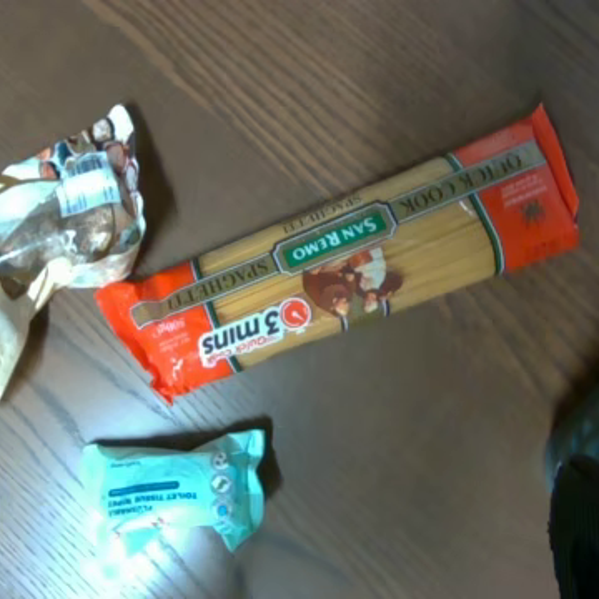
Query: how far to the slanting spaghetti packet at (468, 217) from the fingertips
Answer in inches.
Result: 11.8 in away.
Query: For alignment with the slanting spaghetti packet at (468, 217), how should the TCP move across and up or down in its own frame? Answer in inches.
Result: You'd move 5.9 in right and 1.2 in down.
